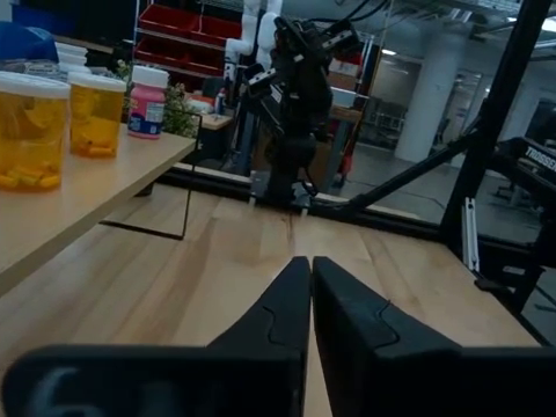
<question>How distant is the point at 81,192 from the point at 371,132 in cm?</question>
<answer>506.0</answer>
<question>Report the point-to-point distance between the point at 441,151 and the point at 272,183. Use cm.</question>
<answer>34.4</answer>
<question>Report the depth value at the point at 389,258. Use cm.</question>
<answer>64.7</answer>
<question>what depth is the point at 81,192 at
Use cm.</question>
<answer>25.0</answer>
